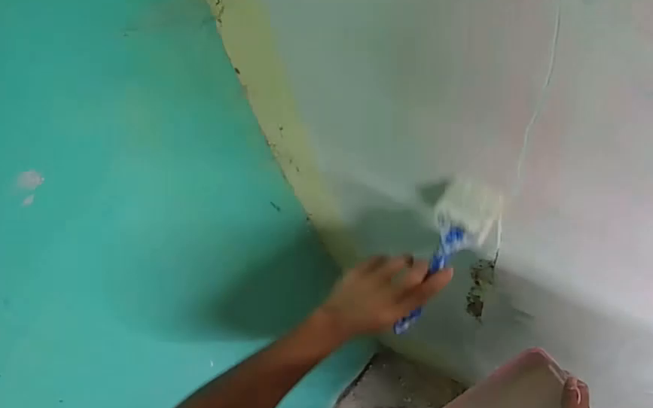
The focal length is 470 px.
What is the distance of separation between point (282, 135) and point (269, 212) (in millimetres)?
160

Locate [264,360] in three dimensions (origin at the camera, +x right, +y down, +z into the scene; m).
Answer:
(-0.073, 0.174, 0.494)

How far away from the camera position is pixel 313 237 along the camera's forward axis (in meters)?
0.955

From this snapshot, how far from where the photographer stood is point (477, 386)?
0.559m

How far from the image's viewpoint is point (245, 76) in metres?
0.610

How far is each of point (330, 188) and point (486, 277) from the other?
0.282m

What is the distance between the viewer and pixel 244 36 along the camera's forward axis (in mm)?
532

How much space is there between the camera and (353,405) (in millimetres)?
1544

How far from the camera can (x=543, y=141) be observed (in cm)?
37.5

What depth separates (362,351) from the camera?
5.154 feet

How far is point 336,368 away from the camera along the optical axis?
4.752ft

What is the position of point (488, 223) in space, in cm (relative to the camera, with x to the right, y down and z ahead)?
(17.2, 2.3, 47.5)

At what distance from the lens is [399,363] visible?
5.167 feet

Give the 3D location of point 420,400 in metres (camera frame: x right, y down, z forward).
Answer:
(0.305, 0.699, 1.505)
